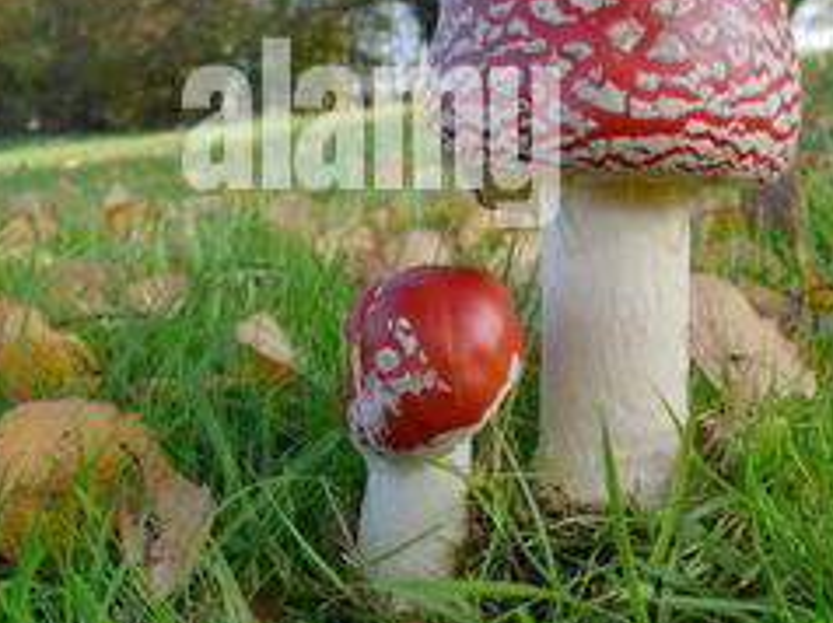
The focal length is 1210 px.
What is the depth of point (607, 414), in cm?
28.0
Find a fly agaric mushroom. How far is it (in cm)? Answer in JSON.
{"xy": [617, 145], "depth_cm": 25.1}
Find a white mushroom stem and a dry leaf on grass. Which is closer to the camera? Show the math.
White mushroom stem: at (614, 337), depth ~ 28.3 cm
Dry leaf on grass: at (85, 481), depth ~ 25.2 cm
Comparison: 25.2 < 28.3
Closer to the camera: dry leaf on grass
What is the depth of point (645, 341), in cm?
28.4
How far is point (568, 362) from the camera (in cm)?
28.3
